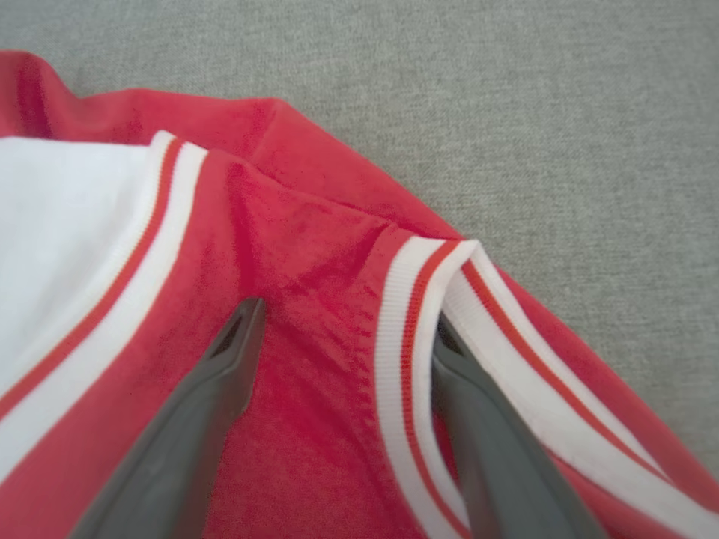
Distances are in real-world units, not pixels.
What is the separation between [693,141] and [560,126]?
1.47 inches

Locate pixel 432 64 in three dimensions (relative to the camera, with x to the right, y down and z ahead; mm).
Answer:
(23, -65, 121)

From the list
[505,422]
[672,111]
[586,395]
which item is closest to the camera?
[505,422]

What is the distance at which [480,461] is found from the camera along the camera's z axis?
0.214 ft

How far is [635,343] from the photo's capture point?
9.5 cm

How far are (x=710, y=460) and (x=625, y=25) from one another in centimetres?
12.9

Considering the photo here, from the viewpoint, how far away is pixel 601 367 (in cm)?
9.2

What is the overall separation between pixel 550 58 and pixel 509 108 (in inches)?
0.87

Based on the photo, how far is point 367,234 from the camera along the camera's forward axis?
0.100 meters

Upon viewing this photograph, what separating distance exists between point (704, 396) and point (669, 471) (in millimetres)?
22

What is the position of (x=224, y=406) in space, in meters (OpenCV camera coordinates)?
(-0.029, 0.030, 0.077)

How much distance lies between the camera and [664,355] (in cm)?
9.4

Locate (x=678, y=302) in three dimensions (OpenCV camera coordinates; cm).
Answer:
(8.5, 0.9, 9.6)

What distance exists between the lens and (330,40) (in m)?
0.128

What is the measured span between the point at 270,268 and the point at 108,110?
0.281 feet

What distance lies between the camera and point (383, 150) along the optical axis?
11.4cm

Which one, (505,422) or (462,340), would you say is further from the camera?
(462,340)

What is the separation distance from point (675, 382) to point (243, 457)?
11.4 centimetres

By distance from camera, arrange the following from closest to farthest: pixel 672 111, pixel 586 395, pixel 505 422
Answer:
pixel 505 422, pixel 586 395, pixel 672 111

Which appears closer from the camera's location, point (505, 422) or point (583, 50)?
point (505, 422)

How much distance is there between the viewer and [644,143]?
10.7 cm

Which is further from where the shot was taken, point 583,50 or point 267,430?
point 583,50

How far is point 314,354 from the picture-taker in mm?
97
